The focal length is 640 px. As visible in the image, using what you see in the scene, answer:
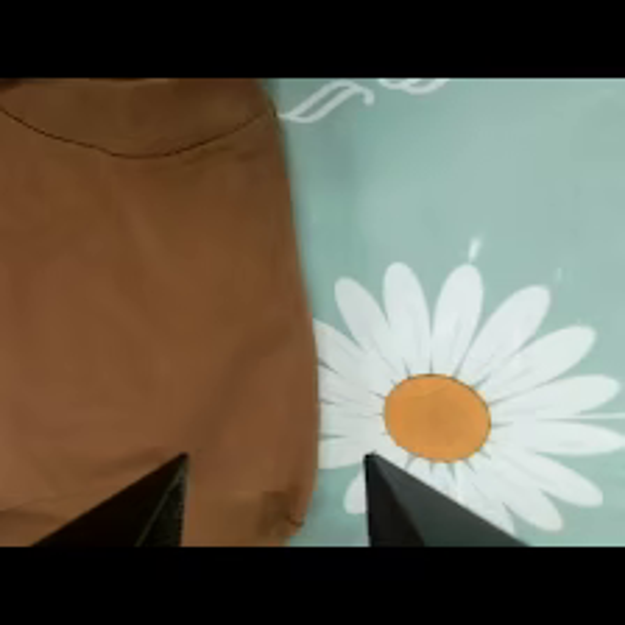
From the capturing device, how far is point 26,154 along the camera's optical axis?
0.256 meters

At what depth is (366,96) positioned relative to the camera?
0.671 ft

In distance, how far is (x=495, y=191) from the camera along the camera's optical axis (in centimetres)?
20.6

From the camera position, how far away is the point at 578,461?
0.806ft

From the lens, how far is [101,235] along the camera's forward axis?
0.266m

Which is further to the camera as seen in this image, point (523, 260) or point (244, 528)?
point (244, 528)

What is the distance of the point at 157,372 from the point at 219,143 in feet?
0.358

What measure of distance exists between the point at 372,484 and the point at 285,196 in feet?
0.350

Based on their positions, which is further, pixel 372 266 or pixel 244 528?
pixel 244 528

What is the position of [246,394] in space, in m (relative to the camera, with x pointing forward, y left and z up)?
(0.282, 0.011, -0.021)

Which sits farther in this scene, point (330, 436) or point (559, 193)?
point (330, 436)

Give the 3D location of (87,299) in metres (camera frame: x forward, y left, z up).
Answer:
(0.283, 0.081, 0.021)

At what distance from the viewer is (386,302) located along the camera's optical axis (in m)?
0.238

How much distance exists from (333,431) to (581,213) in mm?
129

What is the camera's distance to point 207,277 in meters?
0.257

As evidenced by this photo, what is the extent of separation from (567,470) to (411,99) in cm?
15.2

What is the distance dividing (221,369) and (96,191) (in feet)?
0.294

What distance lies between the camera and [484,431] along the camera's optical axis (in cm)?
25.2

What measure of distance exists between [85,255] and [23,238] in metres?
0.029

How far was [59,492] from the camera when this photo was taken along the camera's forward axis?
348 millimetres

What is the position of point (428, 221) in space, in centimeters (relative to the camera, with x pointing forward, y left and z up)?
(21.8, -5.3, 4.3)
